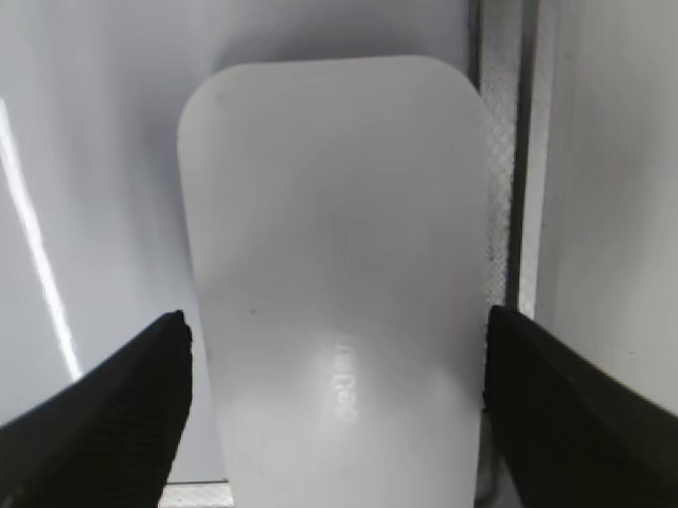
What's the depth to the eraser at pixel [339, 254] in cm? No need to be exact. Write numbers in words. Eleven centimetres.
Give an estimate of the distance between point [569, 459] and the eraser at pixel [339, 254]. I need it in cm. No need to be exact. Write numbers in words. Six centimetres.
Please tell me whether point [632, 432] or point [426, 175] is farther from the camera. Point [426, 175].
Depth estimate for point [72, 415], please. I need it in cm. No need to be exact. Write numbers in words. Eight centimetres.
Depth reading at point [569, 459] in cm? No need to be exact. Write numbers in words. Eight centimetres.
Is point [547, 124] more than 6 centimetres from where the picture was taken? Yep.
Which of point [398, 430] and point [601, 471] is at the front, depth-wise? Point [601, 471].
